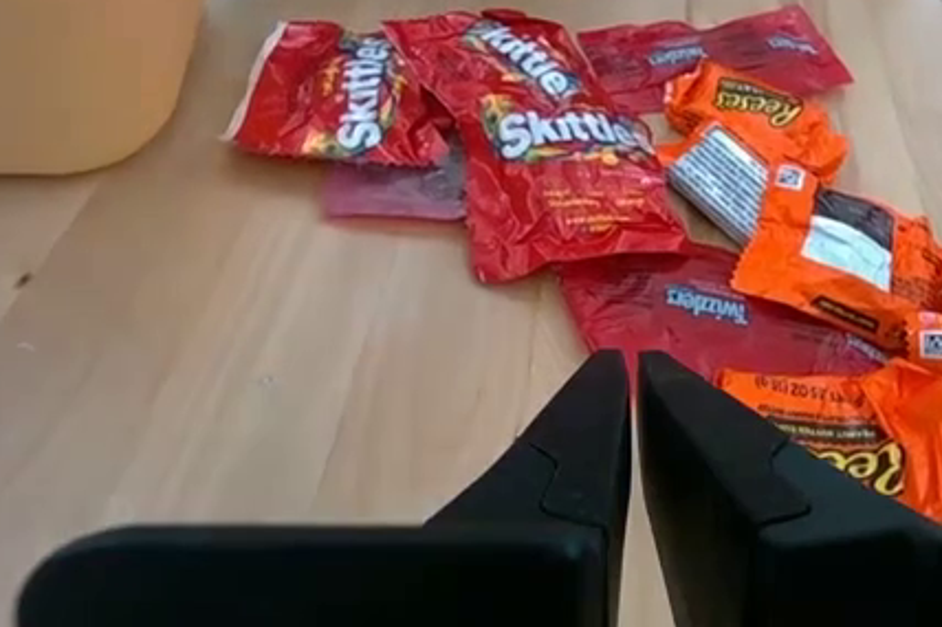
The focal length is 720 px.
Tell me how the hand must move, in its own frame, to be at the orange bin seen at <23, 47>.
Left 14.3 centimetres, then up 4.7 centimetres, then forward 8.2 centimetres
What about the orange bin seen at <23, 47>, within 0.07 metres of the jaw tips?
Nope
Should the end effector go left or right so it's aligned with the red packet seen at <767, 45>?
Right
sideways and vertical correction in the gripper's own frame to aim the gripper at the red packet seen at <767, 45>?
Right 7.6 centimetres, then up 4.0 centimetres
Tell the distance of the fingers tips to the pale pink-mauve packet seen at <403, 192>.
About 14.4 centimetres
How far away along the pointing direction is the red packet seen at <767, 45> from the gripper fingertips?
About 23.2 centimetres
